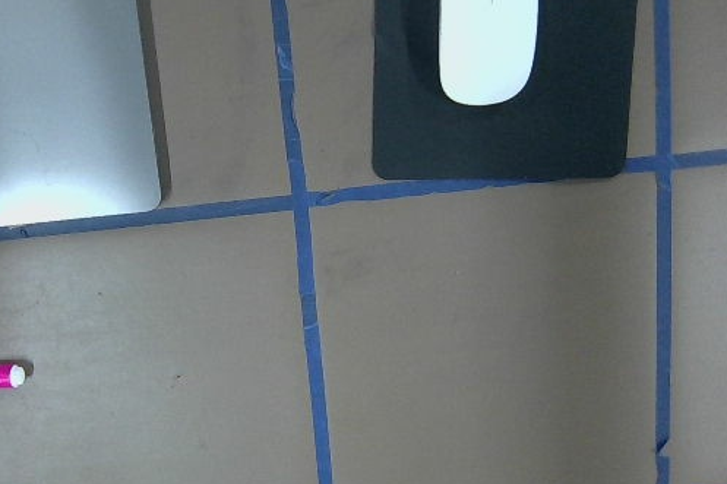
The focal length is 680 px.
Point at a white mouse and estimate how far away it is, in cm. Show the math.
Pixel: (489, 21)
Endpoints: (441, 17), (537, 17)
Apparent size = 537 − 441 = 96 px
Real size ≈ 5.9 cm
Distance = focal length × real size ÷ apparent size = 680 × 5.9 ÷ 96 = 41.8 cm
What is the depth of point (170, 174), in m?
0.436
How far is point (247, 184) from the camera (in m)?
0.438
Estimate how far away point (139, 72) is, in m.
0.417
